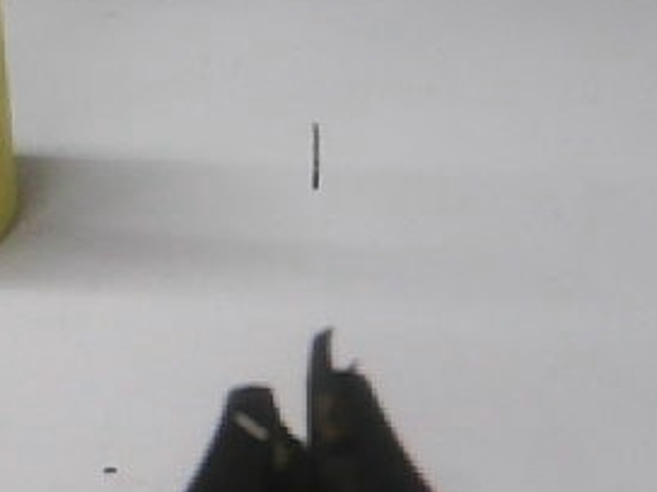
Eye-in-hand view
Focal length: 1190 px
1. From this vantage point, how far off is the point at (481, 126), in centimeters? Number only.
41.6
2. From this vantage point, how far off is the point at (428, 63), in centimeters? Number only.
44.6
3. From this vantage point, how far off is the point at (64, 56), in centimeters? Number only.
43.3
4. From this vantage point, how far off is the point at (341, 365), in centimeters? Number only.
32.4
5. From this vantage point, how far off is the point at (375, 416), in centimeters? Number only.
10.6
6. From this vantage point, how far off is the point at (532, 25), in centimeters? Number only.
47.4
